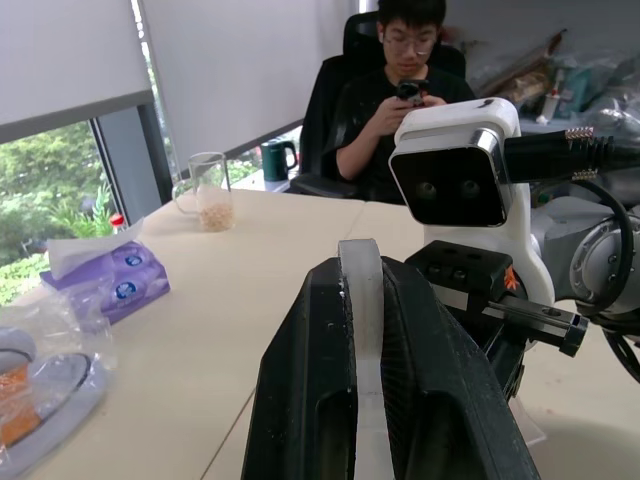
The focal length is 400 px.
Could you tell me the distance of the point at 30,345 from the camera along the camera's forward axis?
35.6cm

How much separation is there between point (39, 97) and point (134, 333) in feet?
2.253

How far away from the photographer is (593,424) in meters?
0.339

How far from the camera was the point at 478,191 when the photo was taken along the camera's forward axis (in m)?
0.155

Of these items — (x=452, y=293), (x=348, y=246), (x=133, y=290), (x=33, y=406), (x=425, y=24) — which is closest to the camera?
(x=348, y=246)

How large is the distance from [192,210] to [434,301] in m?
0.714

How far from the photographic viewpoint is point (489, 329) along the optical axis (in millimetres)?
153

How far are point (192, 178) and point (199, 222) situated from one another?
0.078 m

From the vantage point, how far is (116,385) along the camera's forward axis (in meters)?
0.381

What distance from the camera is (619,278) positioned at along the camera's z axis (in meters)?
0.225

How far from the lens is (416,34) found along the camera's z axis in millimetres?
1032

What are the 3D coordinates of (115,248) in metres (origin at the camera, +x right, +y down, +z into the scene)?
(-0.254, 0.009, 0.484)

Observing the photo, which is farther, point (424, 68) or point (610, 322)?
point (424, 68)

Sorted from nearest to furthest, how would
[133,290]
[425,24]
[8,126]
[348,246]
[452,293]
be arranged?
[348,246] < [452,293] < [133,290] < [8,126] < [425,24]

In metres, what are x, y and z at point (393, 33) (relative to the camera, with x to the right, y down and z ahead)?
(0.194, -0.558, 1.048)

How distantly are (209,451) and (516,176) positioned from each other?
0.316 metres

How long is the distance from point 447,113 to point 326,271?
0.102 meters

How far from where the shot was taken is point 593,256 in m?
0.226

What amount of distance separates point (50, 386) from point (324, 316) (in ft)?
1.271

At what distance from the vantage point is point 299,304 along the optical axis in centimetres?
7.8

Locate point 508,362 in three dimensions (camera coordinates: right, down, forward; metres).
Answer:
(0.068, 0.044, 0.142)

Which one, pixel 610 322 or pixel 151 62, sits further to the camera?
pixel 151 62
